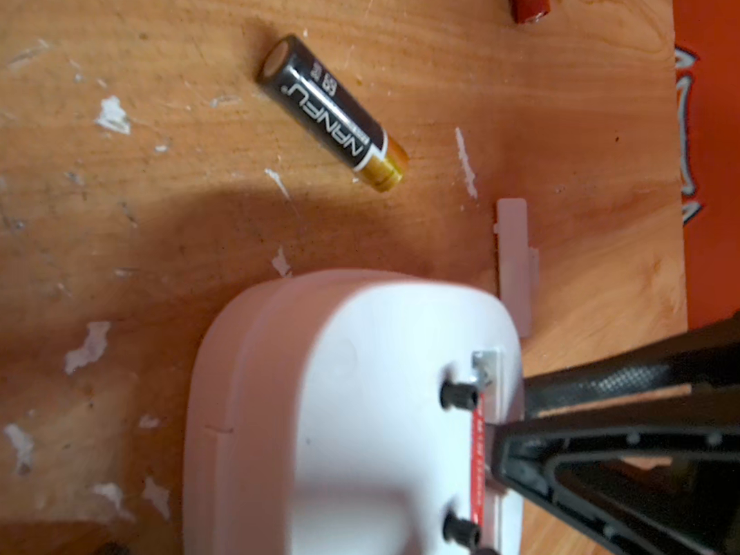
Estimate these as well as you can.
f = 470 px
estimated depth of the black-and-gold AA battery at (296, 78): 4.4 in
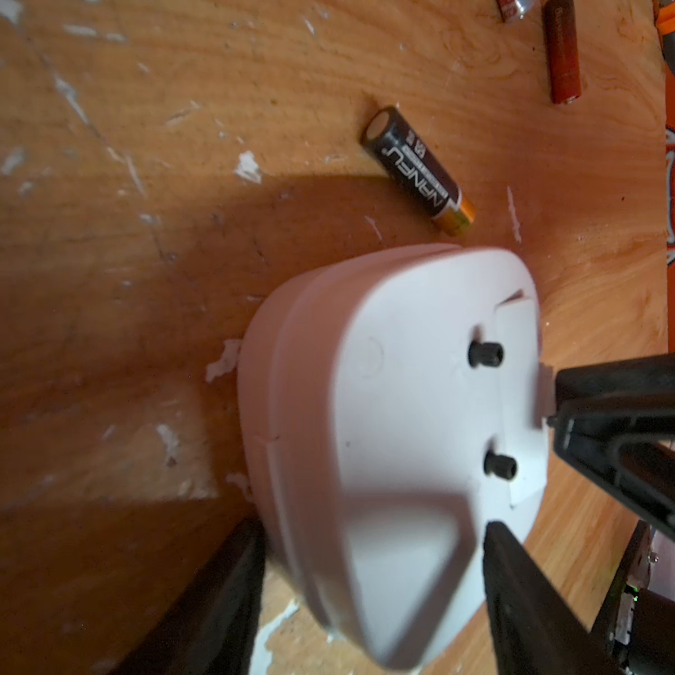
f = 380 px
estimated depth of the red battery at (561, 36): 7.9 in
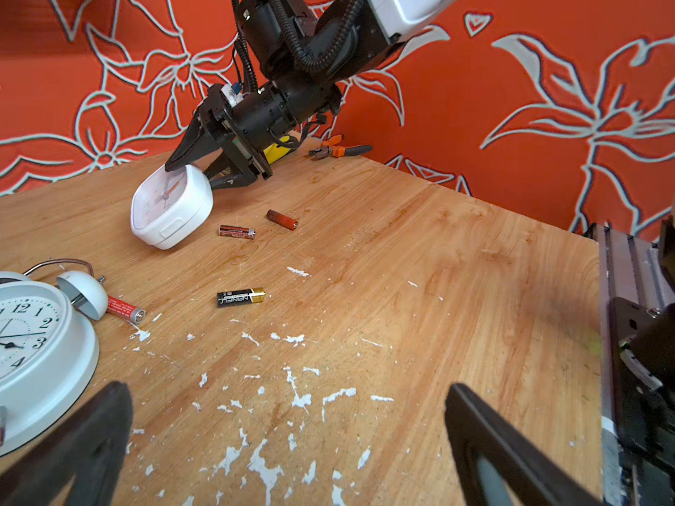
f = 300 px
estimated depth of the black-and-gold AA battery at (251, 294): 12.4 in
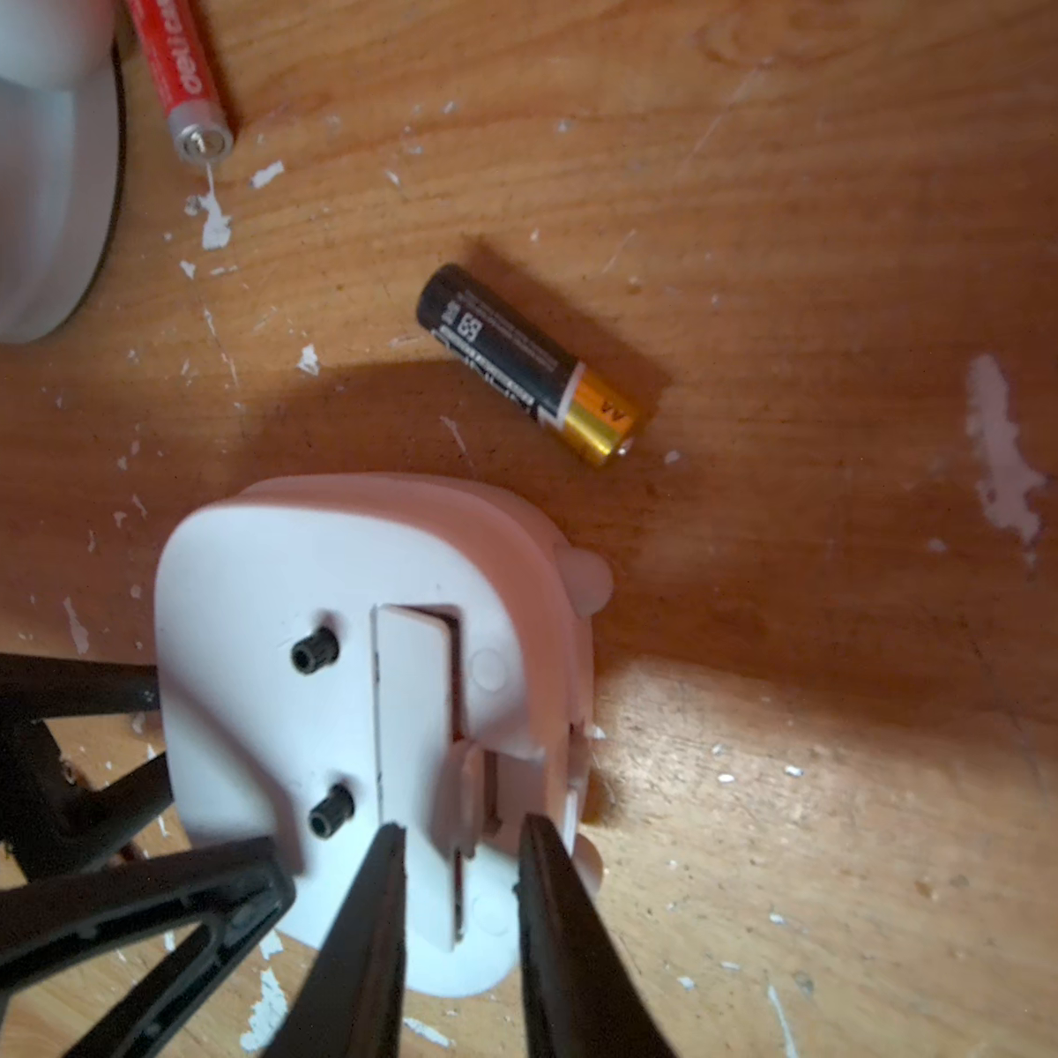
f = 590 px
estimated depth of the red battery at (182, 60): 5.4 in
